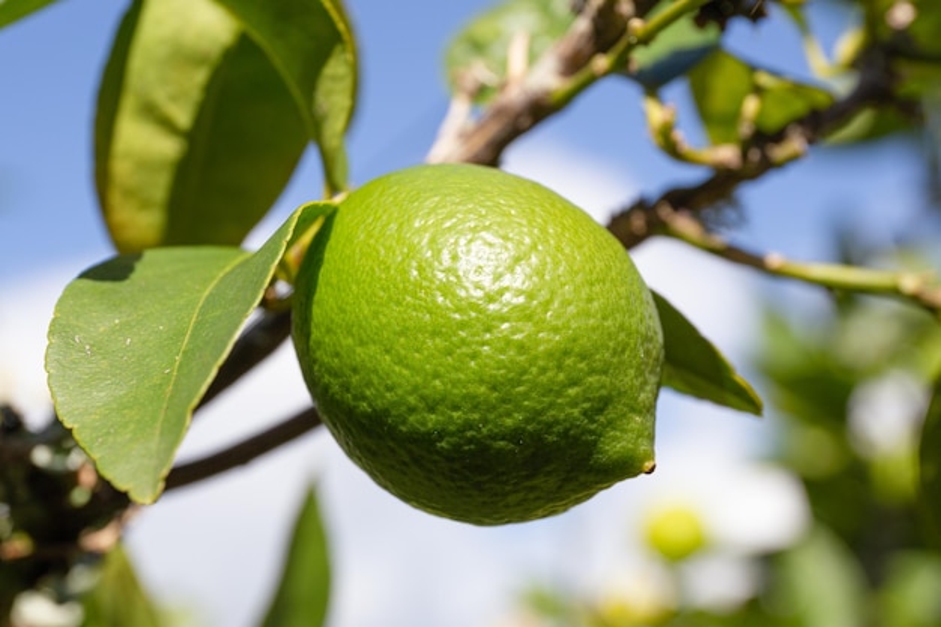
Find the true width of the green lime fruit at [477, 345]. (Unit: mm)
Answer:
51mm
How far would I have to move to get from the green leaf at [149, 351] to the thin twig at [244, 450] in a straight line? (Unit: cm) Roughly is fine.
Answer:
8cm
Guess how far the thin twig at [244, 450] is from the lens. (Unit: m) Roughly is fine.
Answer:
0.32m
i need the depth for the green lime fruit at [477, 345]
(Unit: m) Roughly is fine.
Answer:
0.26m
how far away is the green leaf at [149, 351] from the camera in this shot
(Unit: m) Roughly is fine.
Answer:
0.25m
